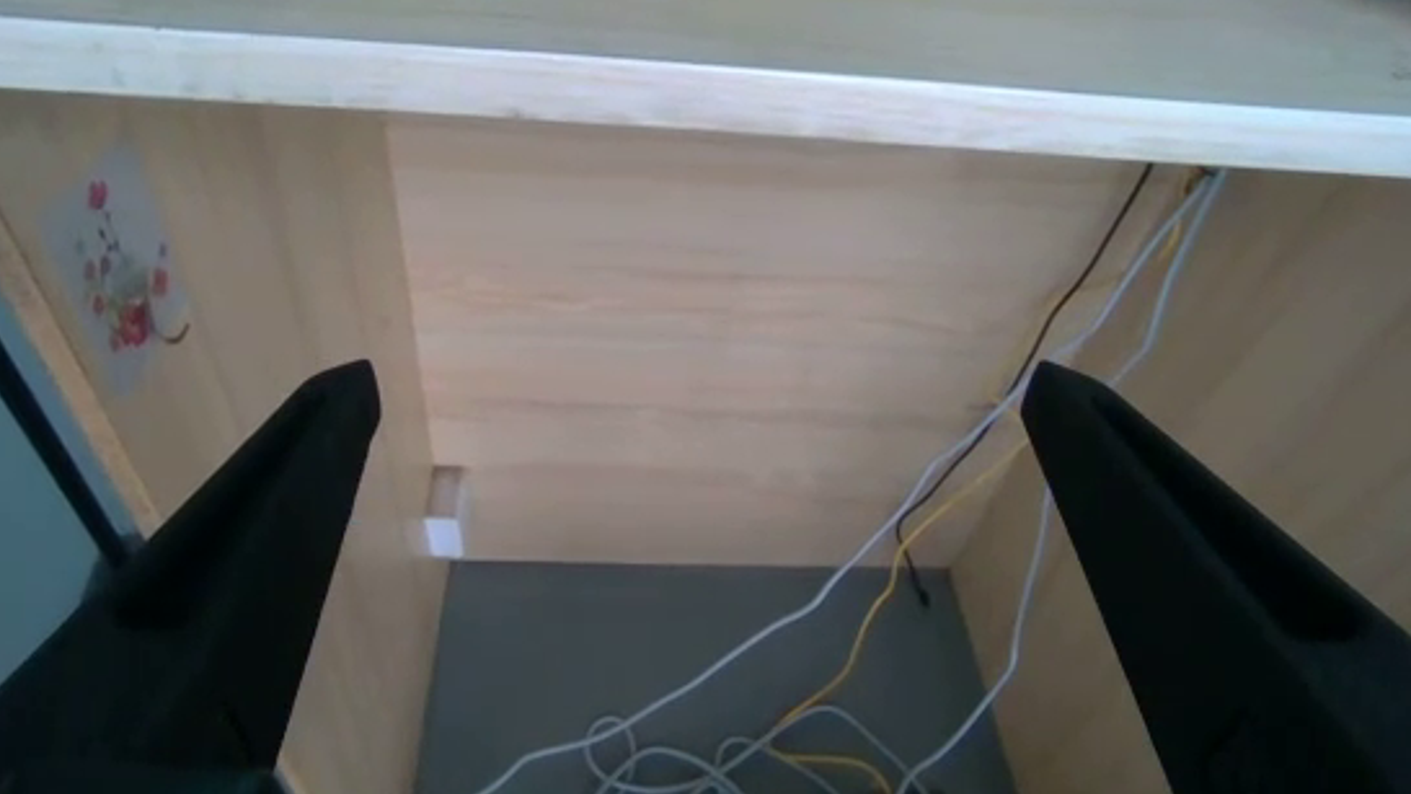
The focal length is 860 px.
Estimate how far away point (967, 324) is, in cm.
86.5
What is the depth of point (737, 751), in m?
1.016
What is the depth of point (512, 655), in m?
1.052
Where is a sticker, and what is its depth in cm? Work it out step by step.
Pixel: (109, 241)
Opposite edges: (85, 180), (149, 355)
Size in pixels = sqrt((149 - 85)^2 + (355 - 180)^2) = 186 px
Actual size ≈ 7.5 cm
Distance from the camera = focal length * actual size / size in pixels = 860 * 7.5 / 186 = 34.7 cm
